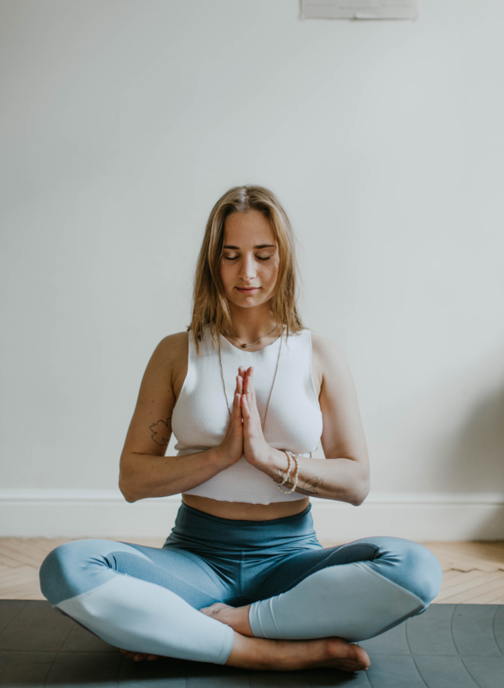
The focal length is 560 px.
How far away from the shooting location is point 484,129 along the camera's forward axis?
240 centimetres

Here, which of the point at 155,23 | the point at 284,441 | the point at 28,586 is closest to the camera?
the point at 284,441

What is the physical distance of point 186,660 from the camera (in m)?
1.36

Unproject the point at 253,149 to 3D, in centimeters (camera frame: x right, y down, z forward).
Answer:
(0, -84, 241)

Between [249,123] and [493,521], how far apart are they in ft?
6.64

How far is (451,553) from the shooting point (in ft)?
7.52

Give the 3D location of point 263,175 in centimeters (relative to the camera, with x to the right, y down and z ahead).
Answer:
(5, -72, 240)

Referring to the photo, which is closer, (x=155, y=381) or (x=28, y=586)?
(x=155, y=381)

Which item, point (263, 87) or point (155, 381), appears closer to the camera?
point (155, 381)

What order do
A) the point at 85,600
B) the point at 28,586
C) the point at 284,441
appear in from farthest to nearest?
the point at 28,586, the point at 284,441, the point at 85,600

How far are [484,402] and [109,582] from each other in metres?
1.86

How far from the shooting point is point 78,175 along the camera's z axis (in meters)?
2.40

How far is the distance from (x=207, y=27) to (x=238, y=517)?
6.67 ft

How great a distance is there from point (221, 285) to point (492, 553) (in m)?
1.68

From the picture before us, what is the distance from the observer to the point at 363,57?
2.38 metres

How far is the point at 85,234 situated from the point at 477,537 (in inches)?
84.9

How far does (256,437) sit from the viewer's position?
127 centimetres

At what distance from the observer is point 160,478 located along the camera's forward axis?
1346 millimetres

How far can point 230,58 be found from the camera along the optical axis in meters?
2.38

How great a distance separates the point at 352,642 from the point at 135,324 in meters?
1.56

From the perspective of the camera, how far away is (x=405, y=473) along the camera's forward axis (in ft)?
8.04

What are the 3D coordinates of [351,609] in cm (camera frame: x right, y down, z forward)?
(21, 57, 120)

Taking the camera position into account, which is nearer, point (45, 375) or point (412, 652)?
point (412, 652)
